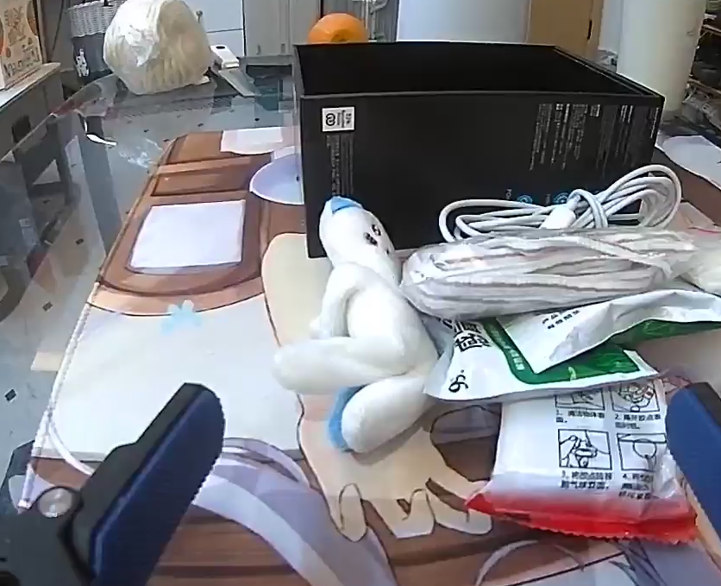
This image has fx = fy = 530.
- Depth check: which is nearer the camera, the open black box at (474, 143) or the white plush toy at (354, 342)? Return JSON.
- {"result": "white plush toy"}
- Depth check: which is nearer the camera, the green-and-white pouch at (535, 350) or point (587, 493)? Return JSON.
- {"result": "point (587, 493)"}
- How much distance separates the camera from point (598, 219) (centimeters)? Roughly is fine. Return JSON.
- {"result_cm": 22}
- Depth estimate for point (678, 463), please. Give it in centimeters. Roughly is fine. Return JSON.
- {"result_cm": 10}
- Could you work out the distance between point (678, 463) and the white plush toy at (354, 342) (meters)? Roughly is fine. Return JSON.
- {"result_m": 0.09}
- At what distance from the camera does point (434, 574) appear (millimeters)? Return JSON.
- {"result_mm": 121}
